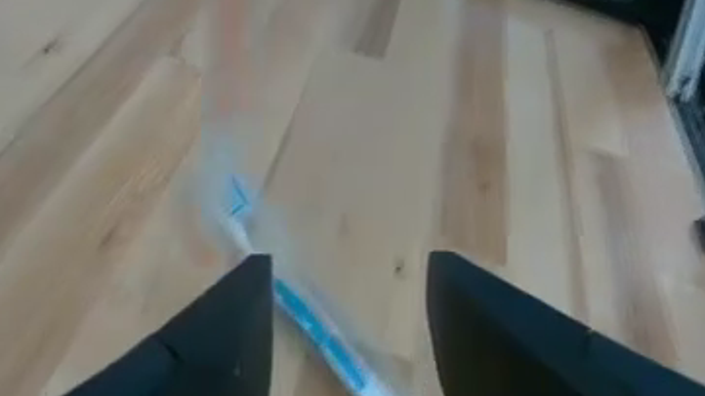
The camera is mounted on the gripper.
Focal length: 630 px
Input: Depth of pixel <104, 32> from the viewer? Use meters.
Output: Depth: 0.37 meters.
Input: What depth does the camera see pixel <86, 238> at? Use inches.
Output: Roughly 11 inches from the viewpoint.
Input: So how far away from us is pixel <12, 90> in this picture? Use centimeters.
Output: 32 centimeters, roughly.
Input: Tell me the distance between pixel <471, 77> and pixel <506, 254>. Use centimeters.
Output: Just about 17 centimeters.
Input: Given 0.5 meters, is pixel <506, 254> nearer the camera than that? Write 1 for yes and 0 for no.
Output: 1
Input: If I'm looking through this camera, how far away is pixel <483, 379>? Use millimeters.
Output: I'd estimate 85 millimeters.
